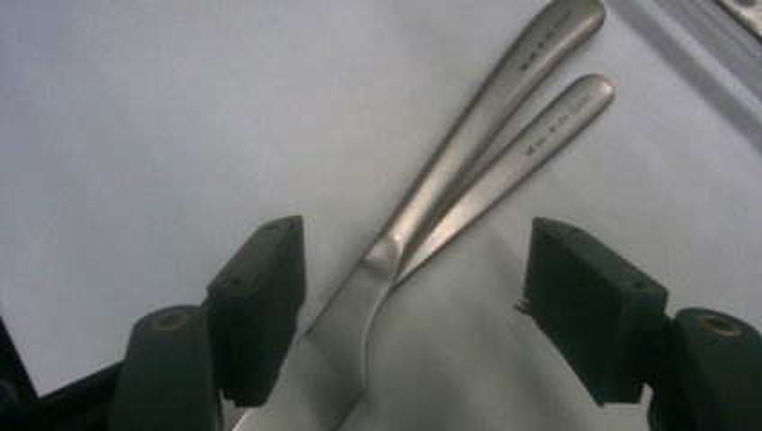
The span of the silver metal utensil handle near <583, 101> along its longest direction is 3.4 in.
